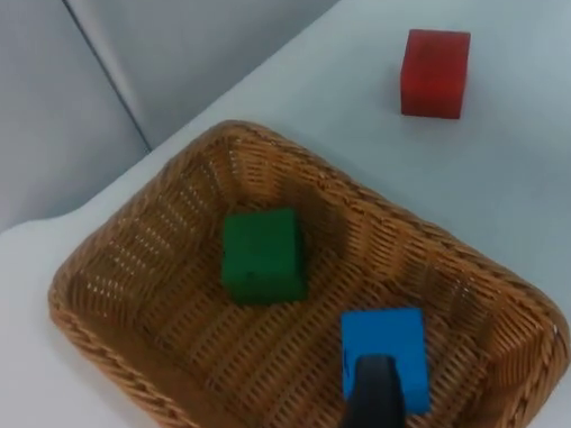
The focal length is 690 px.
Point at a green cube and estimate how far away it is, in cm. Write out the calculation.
Location: (261, 256)
Edge pixels: (256, 211), (266, 305)
Size in the image = sqrt((266 - 256)**2 + (305 - 211)**2) = 95 px
Real size ~ 6.7 cm
Distance = focal length * real size / size in the image = 690 * 6.7 / 95 = 48.7 cm
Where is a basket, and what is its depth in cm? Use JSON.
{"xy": [326, 181], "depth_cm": 47.3}
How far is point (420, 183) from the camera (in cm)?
53.6
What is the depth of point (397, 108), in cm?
57.8
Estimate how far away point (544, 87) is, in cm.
57.0
